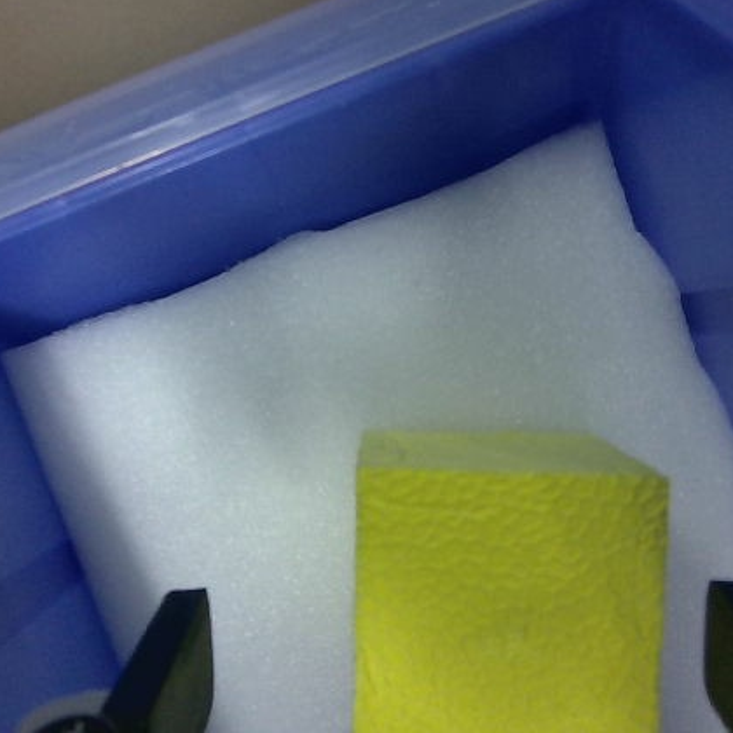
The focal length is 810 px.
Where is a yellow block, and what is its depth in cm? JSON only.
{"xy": [513, 548], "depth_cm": 15.6}
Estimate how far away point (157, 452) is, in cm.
21.3
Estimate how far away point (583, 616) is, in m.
0.155
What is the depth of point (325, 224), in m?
0.217
